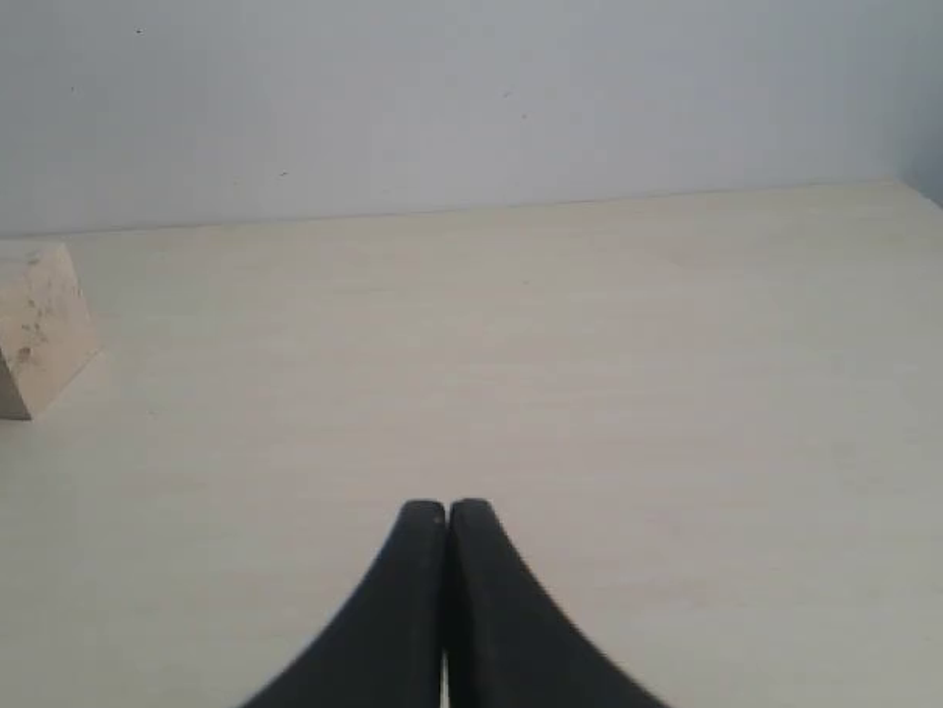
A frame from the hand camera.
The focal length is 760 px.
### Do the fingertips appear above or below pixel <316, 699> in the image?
The fingertips appear above pixel <316, 699> in the image.

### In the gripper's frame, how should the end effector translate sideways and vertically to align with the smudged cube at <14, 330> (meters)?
The gripper should go 0.24 meters to the left and 0.07 meters down.

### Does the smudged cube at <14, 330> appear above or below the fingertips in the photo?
In the photo, the smudged cube at <14, 330> is above the fingertips.

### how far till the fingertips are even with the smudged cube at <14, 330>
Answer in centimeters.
Still 31 centimeters.

